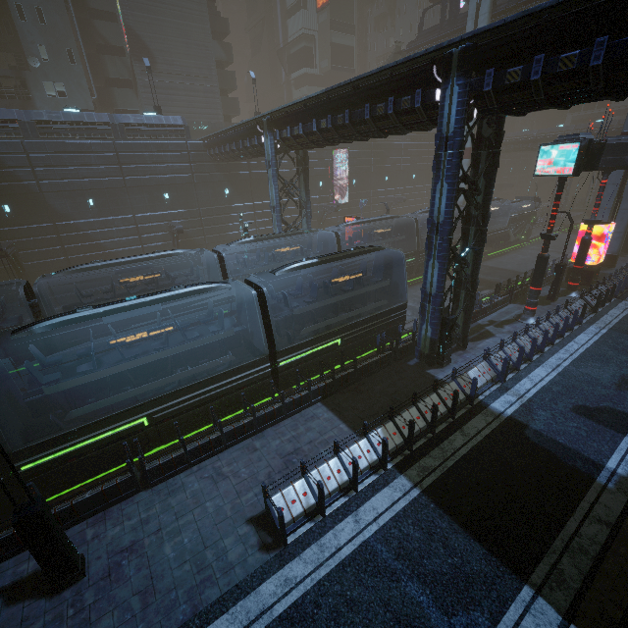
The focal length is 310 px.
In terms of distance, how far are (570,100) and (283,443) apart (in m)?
13.9

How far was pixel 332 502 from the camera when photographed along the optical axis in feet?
29.0

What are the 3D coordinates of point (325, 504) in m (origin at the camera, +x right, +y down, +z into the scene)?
(0.31, 5.31, 8.74)

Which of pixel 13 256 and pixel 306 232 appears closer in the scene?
pixel 306 232

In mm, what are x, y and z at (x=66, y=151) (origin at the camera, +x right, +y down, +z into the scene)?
(-19714, -12922, 24984)

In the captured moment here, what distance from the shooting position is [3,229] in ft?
79.8

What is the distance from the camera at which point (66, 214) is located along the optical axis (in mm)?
26312

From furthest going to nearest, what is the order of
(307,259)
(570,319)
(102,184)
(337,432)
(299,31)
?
(299,31) → (102,184) → (570,319) → (307,259) → (337,432)

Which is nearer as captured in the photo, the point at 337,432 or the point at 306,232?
the point at 337,432

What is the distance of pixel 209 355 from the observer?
13.4 meters

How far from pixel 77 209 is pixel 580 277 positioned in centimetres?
3895

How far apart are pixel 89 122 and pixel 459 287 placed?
31.0m

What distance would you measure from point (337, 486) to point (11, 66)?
5108 centimetres

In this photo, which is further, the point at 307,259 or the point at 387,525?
the point at 307,259

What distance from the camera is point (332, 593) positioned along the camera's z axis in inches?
277

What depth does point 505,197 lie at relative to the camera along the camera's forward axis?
216 feet

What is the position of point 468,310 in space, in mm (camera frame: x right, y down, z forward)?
(7506, -167, 15250)

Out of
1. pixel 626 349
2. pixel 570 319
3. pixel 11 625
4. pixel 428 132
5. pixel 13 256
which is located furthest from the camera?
pixel 428 132

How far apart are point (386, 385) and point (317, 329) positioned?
3915 mm

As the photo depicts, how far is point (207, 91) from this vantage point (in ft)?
127

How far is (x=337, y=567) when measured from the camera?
24.6ft

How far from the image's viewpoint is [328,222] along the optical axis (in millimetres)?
41531

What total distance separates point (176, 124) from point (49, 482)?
3030cm
